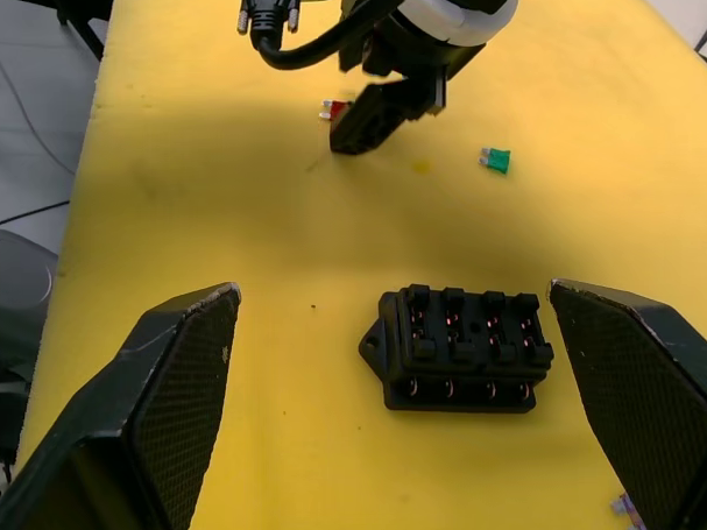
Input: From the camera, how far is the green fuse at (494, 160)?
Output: I'd say 286 mm.
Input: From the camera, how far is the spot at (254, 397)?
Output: I'd say 176 mm.
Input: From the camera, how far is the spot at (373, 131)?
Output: I'd say 243 mm.
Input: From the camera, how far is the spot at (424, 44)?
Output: I'd say 190 mm.
